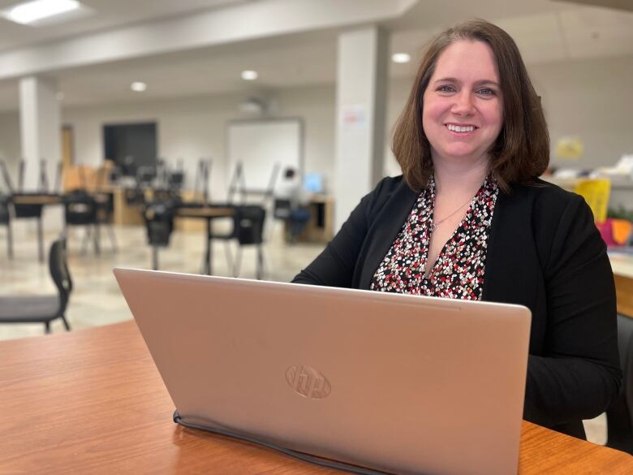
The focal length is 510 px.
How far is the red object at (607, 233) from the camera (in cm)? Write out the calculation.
Endpoints: (606, 219), (611, 247)
Real span ≈ 13.6 cm
Span in the image = √((611 - 606)² + (247 - 219)²) = 28 px
Distance from the camera = focal length · real span / span in the image = 510 · 13.6 / 28 = 247.7 cm
